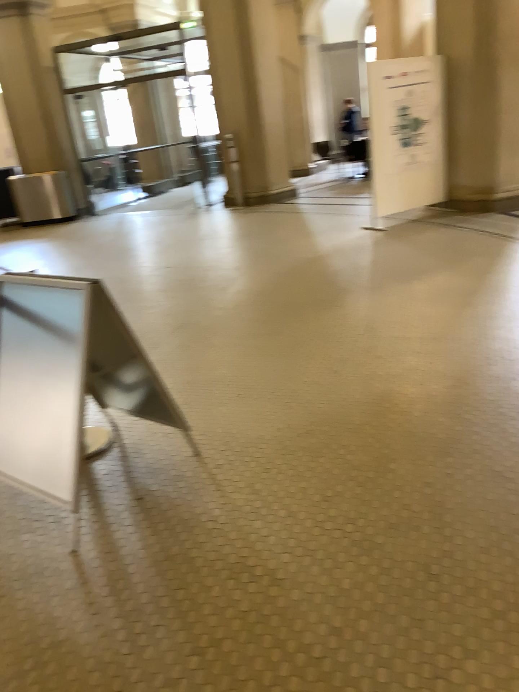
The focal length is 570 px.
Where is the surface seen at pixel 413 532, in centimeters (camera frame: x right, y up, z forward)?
(57, -70, 212)

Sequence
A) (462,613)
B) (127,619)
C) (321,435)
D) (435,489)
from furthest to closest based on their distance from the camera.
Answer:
(321,435), (435,489), (127,619), (462,613)

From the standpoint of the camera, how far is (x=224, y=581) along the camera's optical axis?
2.01m

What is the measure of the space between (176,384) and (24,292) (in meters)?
1.39

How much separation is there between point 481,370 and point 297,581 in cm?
189

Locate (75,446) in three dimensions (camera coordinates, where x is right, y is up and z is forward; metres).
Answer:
(-0.73, -0.40, 2.25)

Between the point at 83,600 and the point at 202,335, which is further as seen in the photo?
the point at 202,335

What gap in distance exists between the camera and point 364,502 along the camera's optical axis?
232cm

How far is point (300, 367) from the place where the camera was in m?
3.61

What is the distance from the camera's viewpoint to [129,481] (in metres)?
2.65

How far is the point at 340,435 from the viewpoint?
111 inches

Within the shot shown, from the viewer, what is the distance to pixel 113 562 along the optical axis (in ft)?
7.13

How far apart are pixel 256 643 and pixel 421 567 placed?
62 centimetres

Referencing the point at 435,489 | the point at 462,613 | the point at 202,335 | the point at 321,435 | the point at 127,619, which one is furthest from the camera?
the point at 202,335

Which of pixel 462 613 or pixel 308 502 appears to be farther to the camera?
pixel 308 502

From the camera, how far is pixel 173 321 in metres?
4.68

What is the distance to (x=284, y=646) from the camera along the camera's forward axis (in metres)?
1.73

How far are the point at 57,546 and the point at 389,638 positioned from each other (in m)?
1.34

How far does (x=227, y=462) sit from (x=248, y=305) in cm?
235

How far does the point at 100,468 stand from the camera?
276 cm

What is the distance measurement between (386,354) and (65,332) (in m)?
2.11

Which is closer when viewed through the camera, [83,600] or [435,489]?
[83,600]

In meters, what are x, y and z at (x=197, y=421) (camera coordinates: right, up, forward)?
(-0.34, -0.42, 3.12)
